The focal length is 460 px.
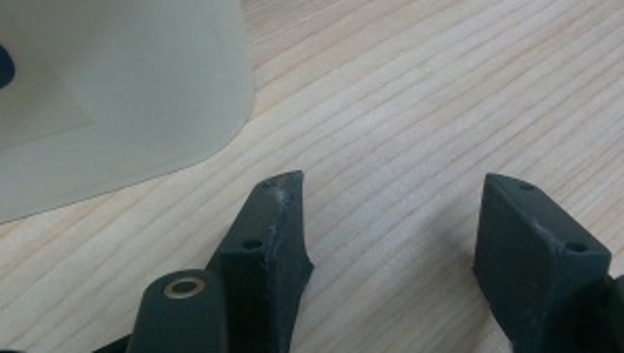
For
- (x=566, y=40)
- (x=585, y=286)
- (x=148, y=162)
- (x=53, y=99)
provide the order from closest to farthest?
(x=585, y=286) < (x=53, y=99) < (x=148, y=162) < (x=566, y=40)

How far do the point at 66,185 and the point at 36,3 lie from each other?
0.167 feet

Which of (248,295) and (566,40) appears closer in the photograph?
(248,295)

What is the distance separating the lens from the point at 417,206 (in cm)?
11.6

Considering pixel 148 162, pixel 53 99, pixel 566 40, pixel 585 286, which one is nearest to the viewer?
pixel 585 286

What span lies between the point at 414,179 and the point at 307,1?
7.9cm

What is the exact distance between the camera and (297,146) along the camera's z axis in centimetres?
12.8

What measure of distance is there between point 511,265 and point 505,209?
10 mm

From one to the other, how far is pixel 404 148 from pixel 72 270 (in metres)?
0.09

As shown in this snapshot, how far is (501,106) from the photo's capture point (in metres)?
0.13

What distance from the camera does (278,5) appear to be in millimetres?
160

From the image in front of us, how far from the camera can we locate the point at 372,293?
105mm

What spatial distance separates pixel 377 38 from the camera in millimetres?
149

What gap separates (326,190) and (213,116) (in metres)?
0.03

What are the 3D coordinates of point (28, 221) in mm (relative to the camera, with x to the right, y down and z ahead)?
(-72, 12, 121)

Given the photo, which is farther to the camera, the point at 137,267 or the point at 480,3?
the point at 480,3

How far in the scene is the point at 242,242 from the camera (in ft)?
0.24

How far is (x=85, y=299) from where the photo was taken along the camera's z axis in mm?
109

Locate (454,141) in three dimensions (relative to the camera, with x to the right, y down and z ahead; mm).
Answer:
(40, -10, 126)

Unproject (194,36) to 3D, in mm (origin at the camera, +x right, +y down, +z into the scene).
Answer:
(-24, -29, 98)

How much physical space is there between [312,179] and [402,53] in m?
0.05

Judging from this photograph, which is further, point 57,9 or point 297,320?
point 297,320

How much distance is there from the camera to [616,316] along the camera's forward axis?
2.32 inches
